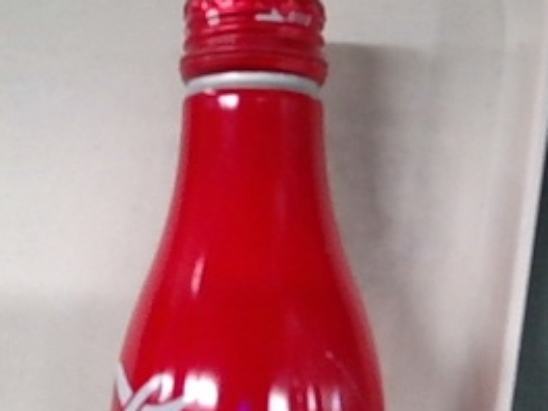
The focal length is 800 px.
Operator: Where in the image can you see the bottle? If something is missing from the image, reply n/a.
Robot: x=252, y=405
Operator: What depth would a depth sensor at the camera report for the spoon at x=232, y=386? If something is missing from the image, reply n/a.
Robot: n/a
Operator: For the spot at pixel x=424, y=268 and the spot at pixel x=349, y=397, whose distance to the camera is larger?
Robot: the spot at pixel x=424, y=268
